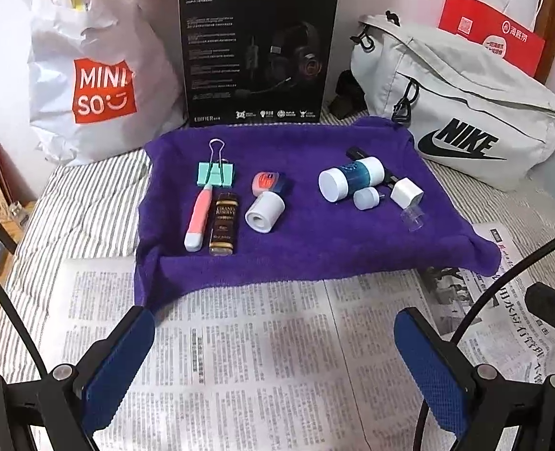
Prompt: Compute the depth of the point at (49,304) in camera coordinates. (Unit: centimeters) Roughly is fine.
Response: 22 centimeters.

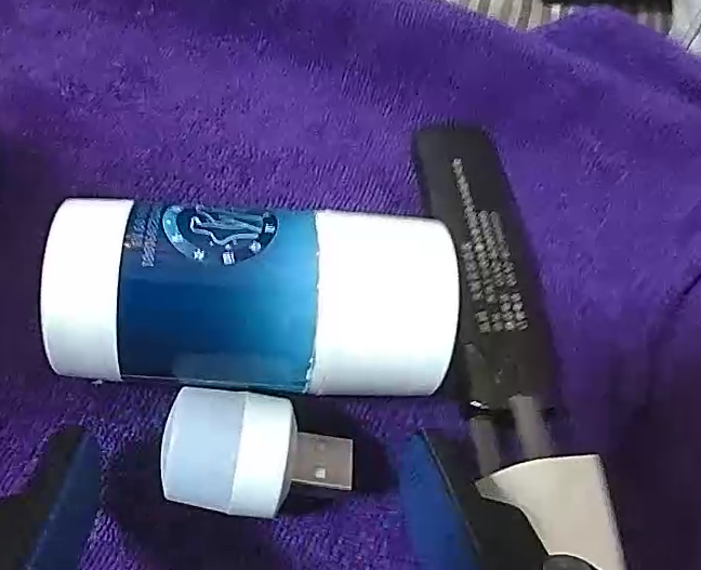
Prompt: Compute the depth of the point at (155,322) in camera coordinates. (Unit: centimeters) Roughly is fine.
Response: 11 centimeters.

